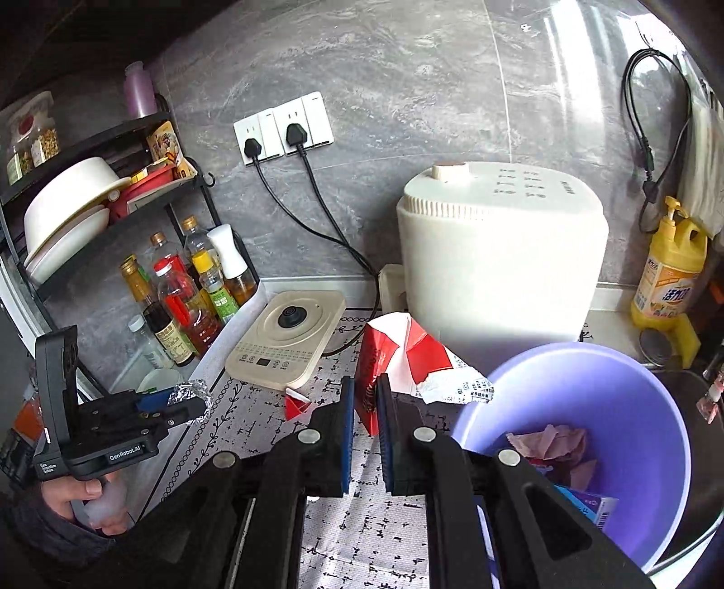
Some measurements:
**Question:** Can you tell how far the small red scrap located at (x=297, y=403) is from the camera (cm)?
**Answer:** Around 37.5 centimeters.

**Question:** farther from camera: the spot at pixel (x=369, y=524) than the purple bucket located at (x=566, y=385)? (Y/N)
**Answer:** Y.

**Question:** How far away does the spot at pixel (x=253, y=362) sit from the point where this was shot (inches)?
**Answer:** Around 16.9 inches.

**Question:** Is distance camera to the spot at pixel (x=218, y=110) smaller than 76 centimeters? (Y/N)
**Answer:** Y.

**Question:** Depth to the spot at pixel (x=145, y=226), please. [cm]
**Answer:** Around 47.0 centimeters.

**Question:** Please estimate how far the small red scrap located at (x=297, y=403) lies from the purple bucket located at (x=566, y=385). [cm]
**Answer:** Around 33.4 centimeters.

